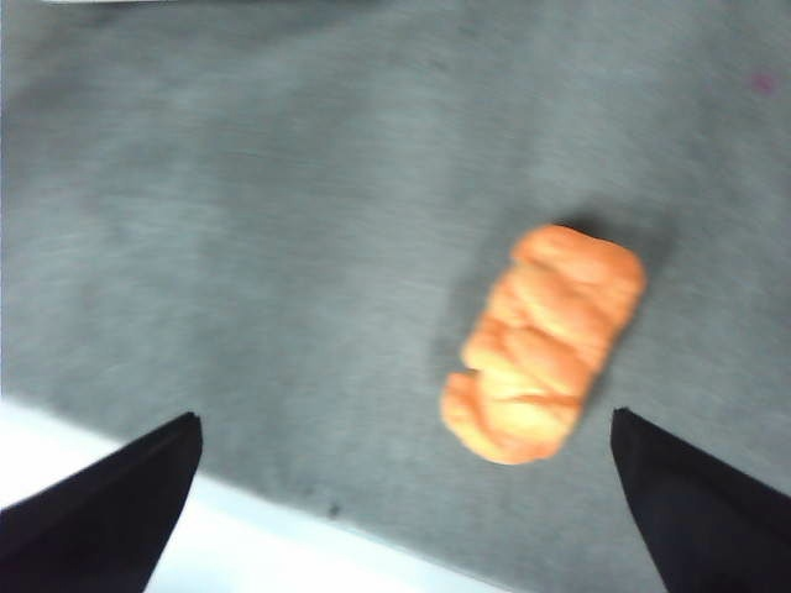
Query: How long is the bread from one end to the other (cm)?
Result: ~10.5 centimetres.
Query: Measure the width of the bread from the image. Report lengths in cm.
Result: ~5.6 centimetres.
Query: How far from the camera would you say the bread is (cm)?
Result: ~23.1 centimetres.
